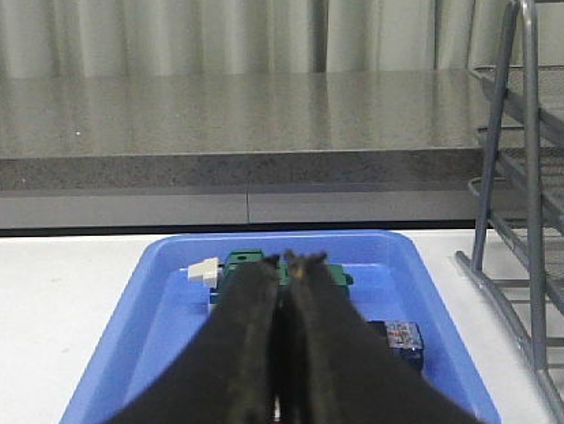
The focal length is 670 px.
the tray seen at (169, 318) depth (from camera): 0.591m
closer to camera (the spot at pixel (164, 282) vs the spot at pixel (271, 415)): The spot at pixel (271, 415)
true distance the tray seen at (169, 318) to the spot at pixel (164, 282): 0.062m
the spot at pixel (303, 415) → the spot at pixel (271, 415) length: 0.008m
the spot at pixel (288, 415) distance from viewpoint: 0.103m
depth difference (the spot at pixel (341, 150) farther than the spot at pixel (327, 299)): 0.652m
